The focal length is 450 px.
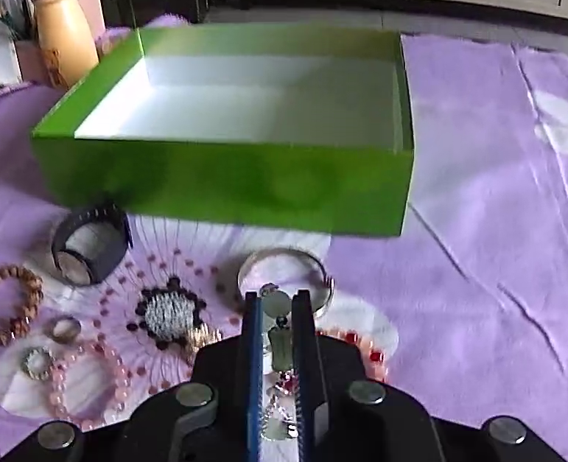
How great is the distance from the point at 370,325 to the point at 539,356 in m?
0.11

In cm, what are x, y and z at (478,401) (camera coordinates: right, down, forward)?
(10.7, 9.7, 22.3)

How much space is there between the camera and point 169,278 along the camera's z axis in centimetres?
29.8

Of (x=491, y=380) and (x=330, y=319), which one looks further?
(x=330, y=319)

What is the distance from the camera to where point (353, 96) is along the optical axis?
0.44 metres

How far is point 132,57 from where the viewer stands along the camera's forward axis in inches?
17.11

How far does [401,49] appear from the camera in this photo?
1.197 ft

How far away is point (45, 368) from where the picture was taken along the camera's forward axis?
0.812 feet

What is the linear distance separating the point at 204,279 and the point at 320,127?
18.9 cm

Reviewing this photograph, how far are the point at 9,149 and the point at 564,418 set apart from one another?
53.3 cm

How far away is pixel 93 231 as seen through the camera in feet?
1.08

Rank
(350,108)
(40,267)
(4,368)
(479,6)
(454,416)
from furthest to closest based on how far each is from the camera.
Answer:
(479,6), (350,108), (40,267), (4,368), (454,416)

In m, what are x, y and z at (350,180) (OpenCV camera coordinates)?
(0.041, -0.031, 0.279)

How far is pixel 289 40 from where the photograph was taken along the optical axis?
42.1 centimetres

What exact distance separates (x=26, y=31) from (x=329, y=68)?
41.7cm

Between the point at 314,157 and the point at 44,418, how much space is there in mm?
227

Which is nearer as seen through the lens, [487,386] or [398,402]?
[398,402]

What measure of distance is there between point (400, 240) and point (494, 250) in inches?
2.75

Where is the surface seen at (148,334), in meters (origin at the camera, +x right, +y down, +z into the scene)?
(-0.083, 0.065, 0.267)

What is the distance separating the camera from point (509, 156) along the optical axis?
14.57 inches

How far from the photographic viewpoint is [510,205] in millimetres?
328

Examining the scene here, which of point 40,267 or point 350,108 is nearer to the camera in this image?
point 40,267

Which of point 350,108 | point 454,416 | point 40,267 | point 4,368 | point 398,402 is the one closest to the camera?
point 398,402
